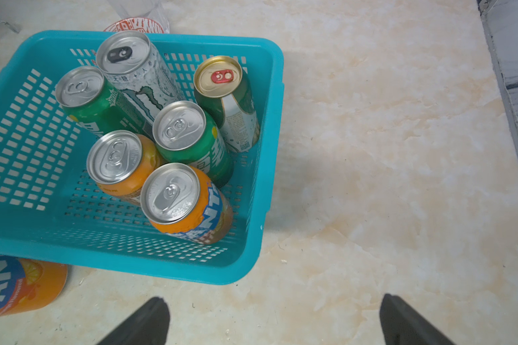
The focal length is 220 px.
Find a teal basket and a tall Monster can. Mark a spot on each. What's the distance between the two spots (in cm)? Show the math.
Teal basket: at (36, 210), depth ≈ 29.6 cm
Tall Monster can: at (131, 64), depth ≈ 21.1 cm
Offset across the image ≈ 23.0 cm
Depth offset = 29.6 - 21.1 = 8.5 cm
Distance = √(offset across the image² + depth offset²) = √(23.0² + 8.5²) = 24.5 cm
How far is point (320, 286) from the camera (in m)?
0.271
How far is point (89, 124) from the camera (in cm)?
25.4
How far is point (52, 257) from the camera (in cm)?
20.0
